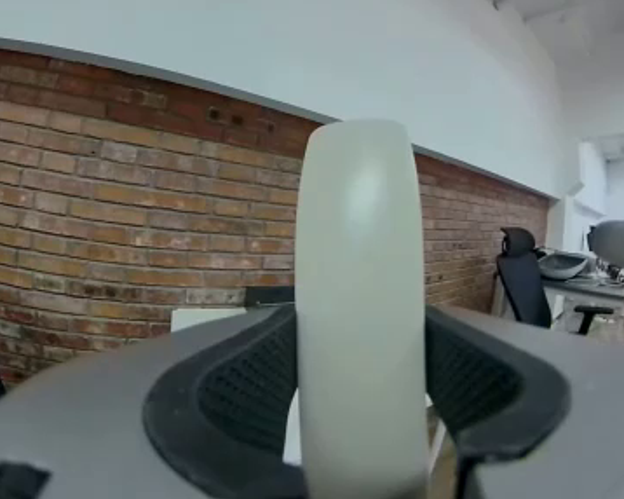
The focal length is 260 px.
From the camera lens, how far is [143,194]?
754 mm

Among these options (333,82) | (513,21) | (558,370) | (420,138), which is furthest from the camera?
(513,21)

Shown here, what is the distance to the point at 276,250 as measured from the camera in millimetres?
973

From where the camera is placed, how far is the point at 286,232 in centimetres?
97.9

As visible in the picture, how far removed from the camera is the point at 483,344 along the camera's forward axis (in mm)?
74

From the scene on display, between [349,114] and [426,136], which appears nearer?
[349,114]

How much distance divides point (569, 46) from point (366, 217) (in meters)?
4.039

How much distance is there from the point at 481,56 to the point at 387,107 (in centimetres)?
106.1

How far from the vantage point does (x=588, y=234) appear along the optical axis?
3.617 m

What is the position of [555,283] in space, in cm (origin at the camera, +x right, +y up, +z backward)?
(158.4, -33.3, -135.8)

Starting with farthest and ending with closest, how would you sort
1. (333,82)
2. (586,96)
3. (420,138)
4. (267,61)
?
(586,96)
(420,138)
(333,82)
(267,61)

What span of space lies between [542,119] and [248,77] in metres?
2.732

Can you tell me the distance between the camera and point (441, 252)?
139.9 cm

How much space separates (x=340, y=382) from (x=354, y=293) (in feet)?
0.124

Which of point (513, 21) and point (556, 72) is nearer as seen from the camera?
point (513, 21)

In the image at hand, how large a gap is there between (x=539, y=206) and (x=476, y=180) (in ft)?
4.626

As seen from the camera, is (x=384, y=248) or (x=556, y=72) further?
(x=556, y=72)

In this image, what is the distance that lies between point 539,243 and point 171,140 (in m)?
3.201

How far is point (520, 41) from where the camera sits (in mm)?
1417

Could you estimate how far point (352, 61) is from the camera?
798mm

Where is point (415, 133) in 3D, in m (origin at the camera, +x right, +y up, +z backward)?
(0.441, 0.487, -0.986)

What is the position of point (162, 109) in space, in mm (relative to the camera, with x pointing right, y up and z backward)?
(-488, 408, -713)

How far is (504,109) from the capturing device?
1.337 m
